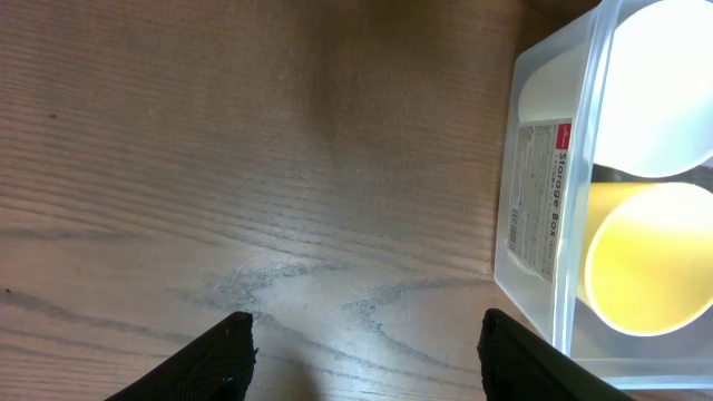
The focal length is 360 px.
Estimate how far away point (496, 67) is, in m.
0.240
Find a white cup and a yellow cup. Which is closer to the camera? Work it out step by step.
White cup: at (654, 137), depth ≈ 17.3 cm
Yellow cup: at (644, 289), depth ≈ 19.7 cm
Comparison: 17.3 < 19.7
Closer: white cup
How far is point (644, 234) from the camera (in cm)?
20.1
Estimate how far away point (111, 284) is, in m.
0.245
